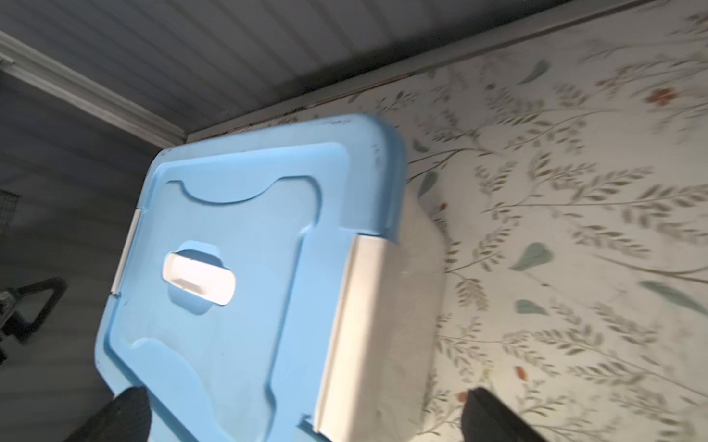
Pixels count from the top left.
proximity winner the point at x=42, y=23 vs the point at x=29, y=84: point at x=42, y=23
distance from camera to the point at x=424, y=37 (mm): 419
depth at the point at x=417, y=1 (mm): 372
closest between the point at x=380, y=182 and the point at x=54, y=388: point at x=380, y=182
the point at x=362, y=51 depth (mm): 451
